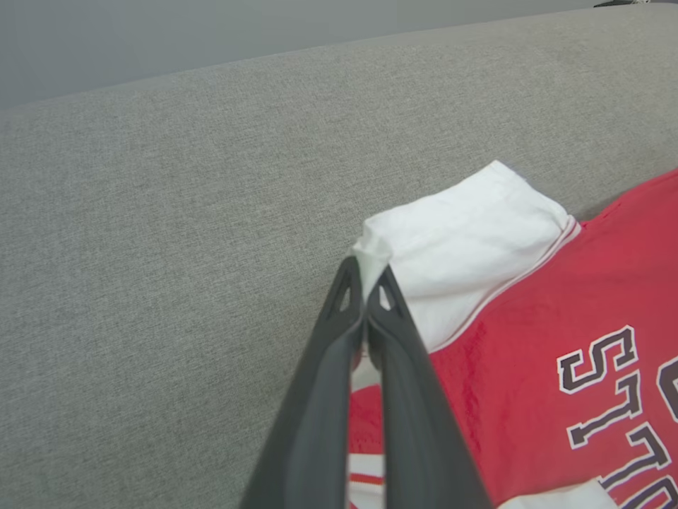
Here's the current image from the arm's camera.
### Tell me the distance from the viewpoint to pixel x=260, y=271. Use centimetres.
21.0

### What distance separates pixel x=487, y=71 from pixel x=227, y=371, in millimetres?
322

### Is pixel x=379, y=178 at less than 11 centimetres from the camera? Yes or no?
no

